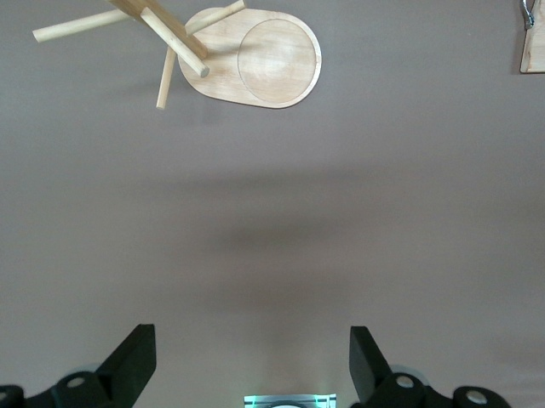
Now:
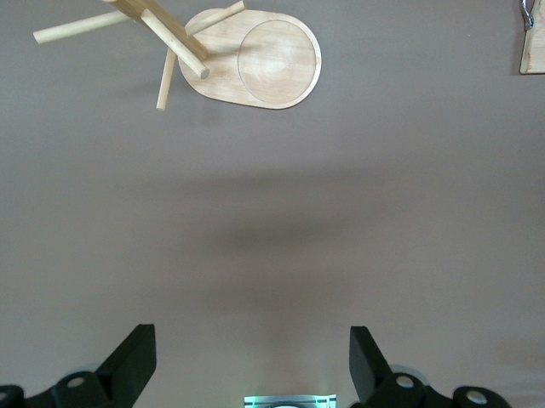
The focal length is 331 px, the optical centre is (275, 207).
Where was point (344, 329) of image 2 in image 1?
[344, 329]
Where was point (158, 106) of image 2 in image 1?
[158, 105]
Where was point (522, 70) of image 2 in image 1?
[522, 70]
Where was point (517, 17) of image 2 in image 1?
[517, 16]
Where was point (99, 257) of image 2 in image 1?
[98, 256]
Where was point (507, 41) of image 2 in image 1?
[508, 40]
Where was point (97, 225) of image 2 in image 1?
[97, 225]
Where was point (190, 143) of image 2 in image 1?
[190, 142]
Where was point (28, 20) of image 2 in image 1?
[28, 19]
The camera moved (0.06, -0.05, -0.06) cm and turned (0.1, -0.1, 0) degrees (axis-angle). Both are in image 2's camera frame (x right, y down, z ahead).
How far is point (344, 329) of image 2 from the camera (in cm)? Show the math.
In image 1: (344, 329)
Lens distortion: small
Without the rotation = (344, 329) rotated by (-0.1, 0.1, 0) degrees = (345, 330)
Disparity in x = 345 - 344 = 1 px, too small to triangulate
Depth ≈ 64.6 cm
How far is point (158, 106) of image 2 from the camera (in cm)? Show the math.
In image 1: (158, 105)
Lens distortion: small
Without the rotation = (158, 105) rotated by (-0.1, 0.1, 0) degrees = (159, 106)
Disparity in x = 159 - 158 = 1 px, too small to triangulate
Depth ≈ 36.6 cm
